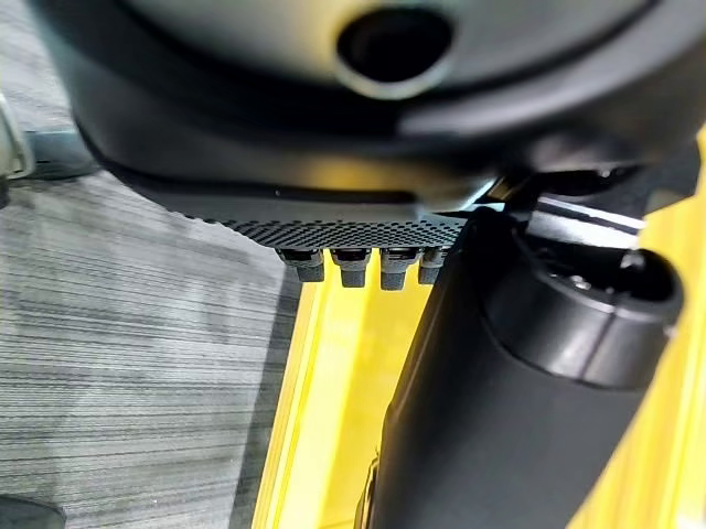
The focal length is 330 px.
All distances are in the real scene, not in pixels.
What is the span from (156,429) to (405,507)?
24.58 inches

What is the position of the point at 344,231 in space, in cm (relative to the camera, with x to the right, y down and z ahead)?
(-0.7, -1.3, 9.2)

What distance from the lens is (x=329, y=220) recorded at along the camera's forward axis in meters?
0.081

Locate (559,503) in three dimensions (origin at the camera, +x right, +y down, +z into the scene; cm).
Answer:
(4.0, 4.7, 7.1)

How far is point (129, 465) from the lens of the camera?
53.8 cm

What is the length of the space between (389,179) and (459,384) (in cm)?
4.3

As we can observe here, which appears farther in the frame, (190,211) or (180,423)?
(180,423)

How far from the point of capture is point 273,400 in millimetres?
685

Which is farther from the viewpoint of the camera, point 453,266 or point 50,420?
point 50,420

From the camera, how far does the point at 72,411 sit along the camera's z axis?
1.594ft

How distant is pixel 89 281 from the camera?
19.04 inches

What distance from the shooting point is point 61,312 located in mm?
468

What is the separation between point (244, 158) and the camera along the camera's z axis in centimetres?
5.8

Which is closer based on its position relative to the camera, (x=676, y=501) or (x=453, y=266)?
(x=453, y=266)

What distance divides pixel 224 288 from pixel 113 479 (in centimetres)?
34.3

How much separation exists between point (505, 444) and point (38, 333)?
620mm

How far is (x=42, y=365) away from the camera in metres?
0.461

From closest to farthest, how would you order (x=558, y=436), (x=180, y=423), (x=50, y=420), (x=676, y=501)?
(x=558, y=436)
(x=676, y=501)
(x=50, y=420)
(x=180, y=423)

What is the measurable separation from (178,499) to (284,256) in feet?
2.219

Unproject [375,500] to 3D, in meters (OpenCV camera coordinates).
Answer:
(0.002, 0.066, 0.100)

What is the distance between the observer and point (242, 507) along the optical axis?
26.31 inches

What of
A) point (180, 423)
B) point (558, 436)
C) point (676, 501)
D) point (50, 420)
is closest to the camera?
point (558, 436)

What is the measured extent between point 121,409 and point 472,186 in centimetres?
65.4
